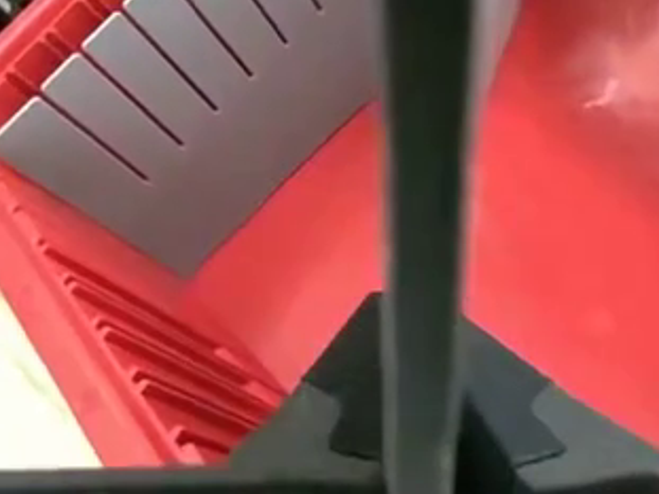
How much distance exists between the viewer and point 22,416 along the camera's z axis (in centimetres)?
52.6

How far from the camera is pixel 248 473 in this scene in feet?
0.122

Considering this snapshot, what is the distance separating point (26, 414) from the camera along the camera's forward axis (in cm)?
52.5

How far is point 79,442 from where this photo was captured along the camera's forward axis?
491 mm

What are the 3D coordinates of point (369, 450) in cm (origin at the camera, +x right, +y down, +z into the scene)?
(0.4, 1.8, 6.3)

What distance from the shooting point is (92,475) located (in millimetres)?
37

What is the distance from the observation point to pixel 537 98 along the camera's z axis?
431 millimetres

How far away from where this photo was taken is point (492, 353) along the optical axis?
0.084 metres

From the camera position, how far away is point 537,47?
44.8 centimetres

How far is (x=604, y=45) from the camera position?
1.401 feet
